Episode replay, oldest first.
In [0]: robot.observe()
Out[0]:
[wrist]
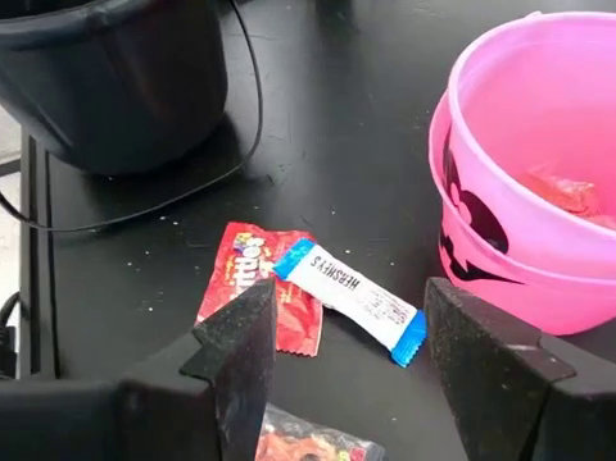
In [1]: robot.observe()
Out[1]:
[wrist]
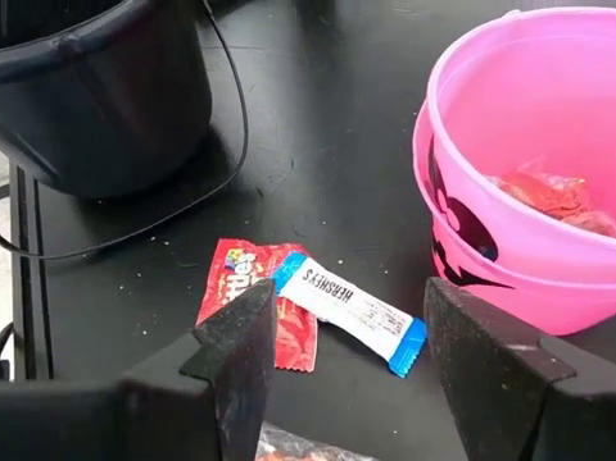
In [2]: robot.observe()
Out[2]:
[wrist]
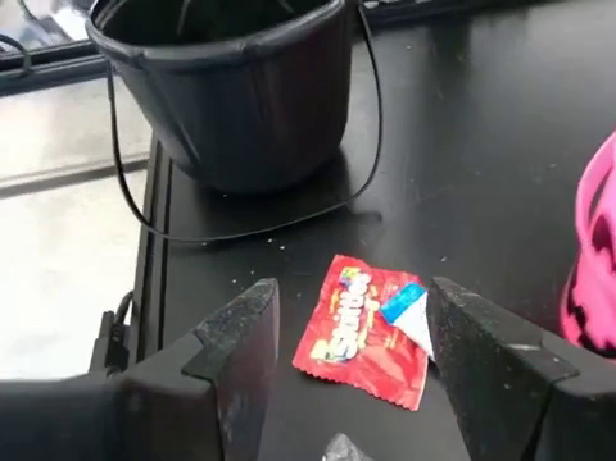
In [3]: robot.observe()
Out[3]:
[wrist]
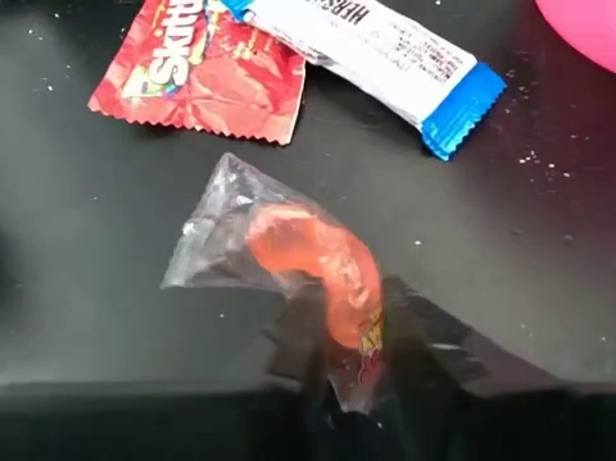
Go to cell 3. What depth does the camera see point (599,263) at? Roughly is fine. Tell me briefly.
It's 105 millimetres away.

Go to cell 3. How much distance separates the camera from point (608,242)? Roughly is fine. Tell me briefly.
It's 106 millimetres away.

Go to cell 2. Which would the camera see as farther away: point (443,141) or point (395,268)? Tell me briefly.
My answer is point (443,141).

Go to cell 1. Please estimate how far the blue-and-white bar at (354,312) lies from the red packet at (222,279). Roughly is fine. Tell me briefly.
~85 millimetres

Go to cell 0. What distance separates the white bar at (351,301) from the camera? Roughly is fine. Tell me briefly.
Looks like 239 millimetres.

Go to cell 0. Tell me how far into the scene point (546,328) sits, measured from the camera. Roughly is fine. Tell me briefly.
Roughly 224 millimetres.

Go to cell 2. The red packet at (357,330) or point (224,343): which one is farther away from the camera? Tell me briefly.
The red packet at (357,330) is further away.

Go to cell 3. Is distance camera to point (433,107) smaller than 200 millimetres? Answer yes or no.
Yes

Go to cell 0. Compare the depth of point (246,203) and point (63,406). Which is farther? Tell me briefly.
Point (246,203) is more distant.

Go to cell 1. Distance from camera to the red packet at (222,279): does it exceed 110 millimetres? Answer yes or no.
Yes

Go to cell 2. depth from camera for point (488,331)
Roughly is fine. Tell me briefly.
Looks like 76 millimetres.

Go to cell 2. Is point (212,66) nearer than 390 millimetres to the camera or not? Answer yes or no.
Yes

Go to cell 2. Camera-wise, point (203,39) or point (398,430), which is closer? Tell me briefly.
Point (398,430).

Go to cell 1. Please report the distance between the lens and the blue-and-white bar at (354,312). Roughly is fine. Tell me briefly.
Approximately 235 millimetres.

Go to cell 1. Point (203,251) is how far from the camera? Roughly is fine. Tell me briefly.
288 millimetres, roughly.

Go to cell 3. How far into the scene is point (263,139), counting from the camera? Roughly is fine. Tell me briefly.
It's roughly 138 millimetres from the lens.

